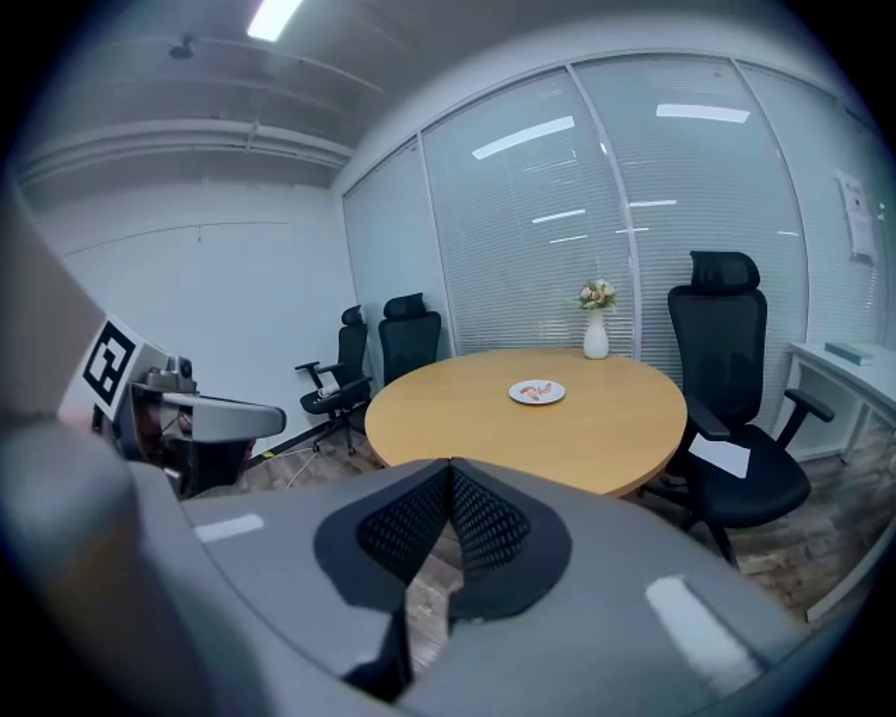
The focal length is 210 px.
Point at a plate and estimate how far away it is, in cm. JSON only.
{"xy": [539, 392], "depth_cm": 53.9}
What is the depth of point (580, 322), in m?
0.94
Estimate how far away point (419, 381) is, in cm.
79.8
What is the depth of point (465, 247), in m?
1.18
